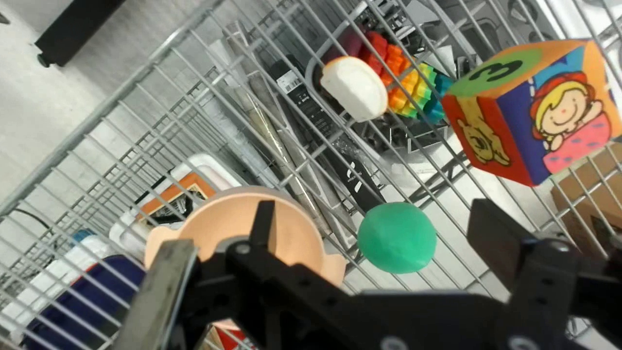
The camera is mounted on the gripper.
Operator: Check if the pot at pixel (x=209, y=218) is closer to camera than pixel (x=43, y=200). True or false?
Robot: True
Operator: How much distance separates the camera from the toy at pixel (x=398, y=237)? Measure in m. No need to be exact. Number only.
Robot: 0.31
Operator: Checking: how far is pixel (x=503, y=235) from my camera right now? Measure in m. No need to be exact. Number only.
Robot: 0.13
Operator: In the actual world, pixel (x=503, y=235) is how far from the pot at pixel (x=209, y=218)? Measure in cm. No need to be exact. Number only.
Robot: 20
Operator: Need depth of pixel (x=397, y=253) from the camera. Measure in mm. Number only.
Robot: 307
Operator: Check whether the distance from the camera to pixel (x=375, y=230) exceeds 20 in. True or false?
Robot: False
